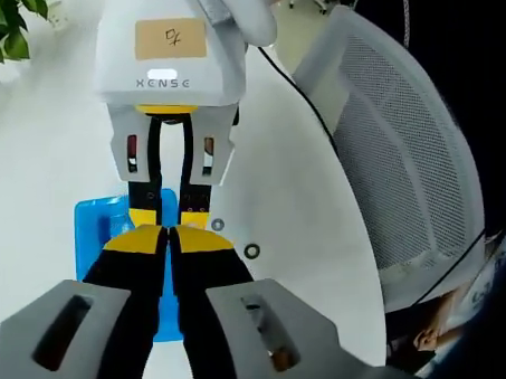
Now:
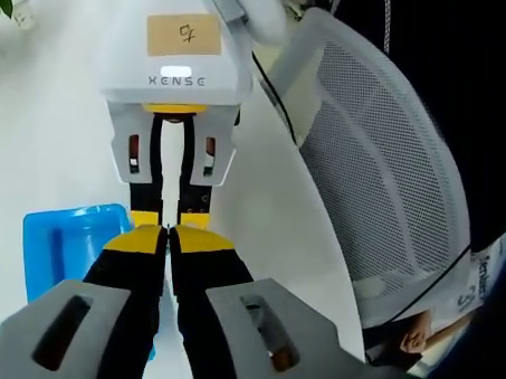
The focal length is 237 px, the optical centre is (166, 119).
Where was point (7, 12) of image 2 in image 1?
[42, 14]
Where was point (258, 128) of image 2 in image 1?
[290, 119]
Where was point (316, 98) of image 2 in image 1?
[344, 91]
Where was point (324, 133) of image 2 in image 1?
[351, 125]
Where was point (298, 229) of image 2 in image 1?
[328, 214]
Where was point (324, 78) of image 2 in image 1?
[349, 72]
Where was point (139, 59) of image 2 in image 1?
moved
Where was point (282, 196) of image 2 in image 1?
[313, 182]
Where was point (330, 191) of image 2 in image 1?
[357, 180]
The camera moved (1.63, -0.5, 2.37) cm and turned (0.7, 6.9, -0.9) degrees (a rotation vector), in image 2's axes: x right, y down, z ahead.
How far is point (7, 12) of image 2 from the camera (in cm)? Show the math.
Match in image 1: (42, 14)
Lens distortion: too large to triangulate
Depth by eye ≈ 43.8 cm
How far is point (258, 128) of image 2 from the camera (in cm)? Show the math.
Match in image 1: (290, 119)
Lens distortion: too large to triangulate
Depth by eye ≈ 32.2 cm
